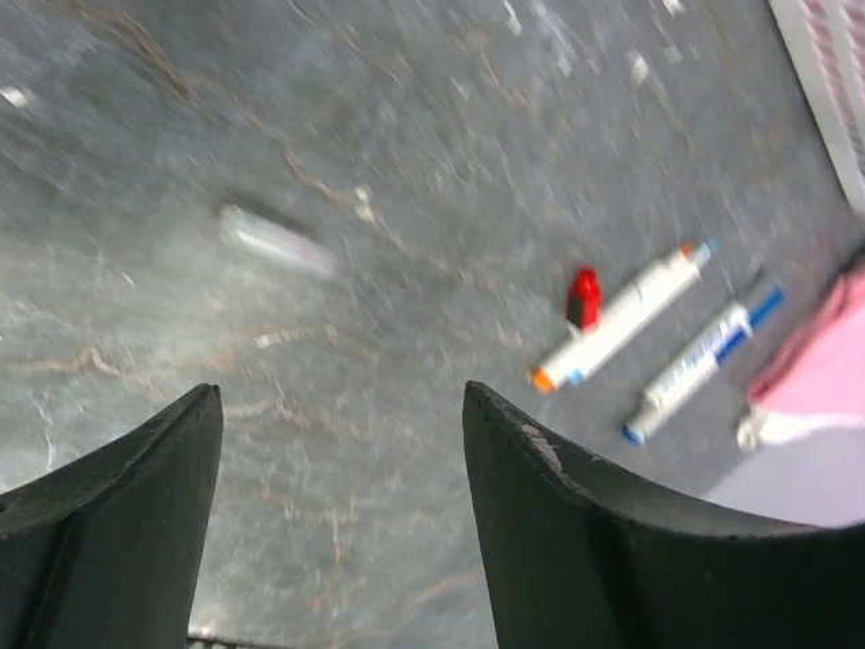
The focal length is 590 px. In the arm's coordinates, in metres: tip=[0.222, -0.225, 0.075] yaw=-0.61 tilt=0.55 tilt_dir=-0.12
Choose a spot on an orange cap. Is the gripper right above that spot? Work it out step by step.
Orange cap: pixel (542, 381)
Going straight down, the gripper lands at: (244, 277)
Error right in the image ≈ 0.155 m
Error up in the image ≈ -0.109 m
Image right, in the arm's axes = (cos(yaw), sin(yaw)) = (cos(-0.61), sin(-0.61)) = (0.820, -0.573)
Image up, in the arm's axes = (-sin(yaw), cos(yaw)) = (0.573, 0.820)
Move = error right · image right + error up · image up = 0.155 · (0.820, -0.573) + (-0.109) · (0.573, 0.820) = (0.065, -0.178) m
New position = tip + move = (0.222, -0.225) + (0.065, -0.178) = (0.287, -0.403) m
Distance to move = √(0.065² + (-0.178)²) = 0.189 m
Lined up (within 0.02 m)? 0.189 ≥ 0.02, so no
